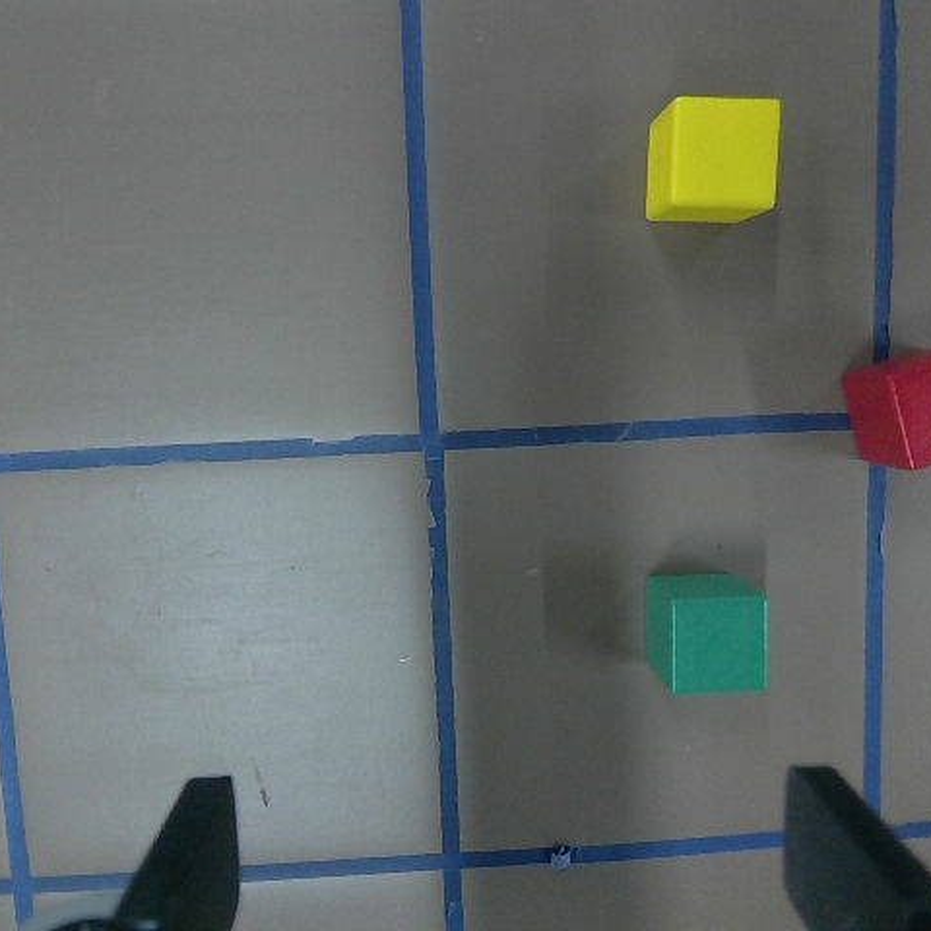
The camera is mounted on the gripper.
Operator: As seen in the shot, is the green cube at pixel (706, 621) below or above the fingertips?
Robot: Above.
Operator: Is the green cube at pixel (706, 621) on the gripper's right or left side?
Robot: right
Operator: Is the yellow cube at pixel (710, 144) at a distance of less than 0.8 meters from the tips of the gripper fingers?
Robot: Yes.
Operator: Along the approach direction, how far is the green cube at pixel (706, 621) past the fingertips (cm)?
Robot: 28.5
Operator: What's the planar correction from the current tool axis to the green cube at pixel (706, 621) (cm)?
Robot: 12.4 to the right; 5.0 down
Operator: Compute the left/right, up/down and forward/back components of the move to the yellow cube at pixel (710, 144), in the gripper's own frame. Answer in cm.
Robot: 11.6 to the right; 18.0 up; 27.6 forward
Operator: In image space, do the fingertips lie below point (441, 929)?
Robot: No.
